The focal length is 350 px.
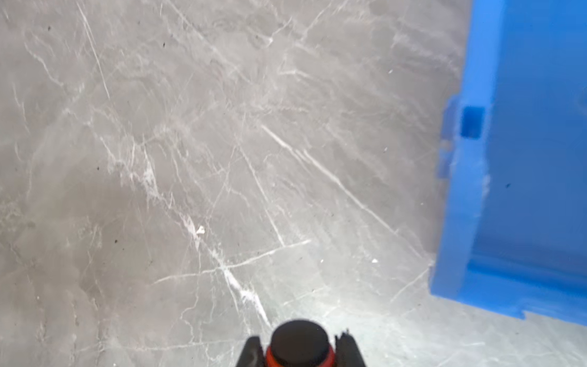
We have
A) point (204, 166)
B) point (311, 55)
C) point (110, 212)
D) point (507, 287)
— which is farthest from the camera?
point (110, 212)

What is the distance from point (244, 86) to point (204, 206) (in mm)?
96

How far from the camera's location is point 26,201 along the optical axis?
36.0cm

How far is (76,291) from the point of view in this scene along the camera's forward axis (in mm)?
325

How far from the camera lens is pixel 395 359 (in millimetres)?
229

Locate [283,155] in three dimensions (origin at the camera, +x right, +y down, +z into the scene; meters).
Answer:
(-0.008, -0.021, 0.267)

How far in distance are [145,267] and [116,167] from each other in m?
0.09

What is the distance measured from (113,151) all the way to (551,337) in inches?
13.74

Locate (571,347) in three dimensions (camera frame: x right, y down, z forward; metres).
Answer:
(0.152, 0.083, 0.198)

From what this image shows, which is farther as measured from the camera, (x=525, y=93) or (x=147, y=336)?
(x=147, y=336)

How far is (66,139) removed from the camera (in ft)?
1.14

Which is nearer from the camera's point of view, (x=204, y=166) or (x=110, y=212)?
(x=204, y=166)

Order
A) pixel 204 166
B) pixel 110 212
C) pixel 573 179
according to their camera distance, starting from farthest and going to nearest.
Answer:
pixel 110 212
pixel 204 166
pixel 573 179

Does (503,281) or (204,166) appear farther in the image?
(204,166)

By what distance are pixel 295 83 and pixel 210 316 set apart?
0.18 metres

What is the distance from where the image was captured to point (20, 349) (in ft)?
1.12

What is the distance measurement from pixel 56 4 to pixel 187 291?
32.5cm

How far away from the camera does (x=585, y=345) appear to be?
0.20 metres

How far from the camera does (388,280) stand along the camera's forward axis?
0.23m

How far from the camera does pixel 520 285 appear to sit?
0.16m

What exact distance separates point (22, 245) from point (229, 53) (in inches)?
10.53

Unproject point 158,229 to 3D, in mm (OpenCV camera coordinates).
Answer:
(-111, 34, 301)

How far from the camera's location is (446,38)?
9.10 inches
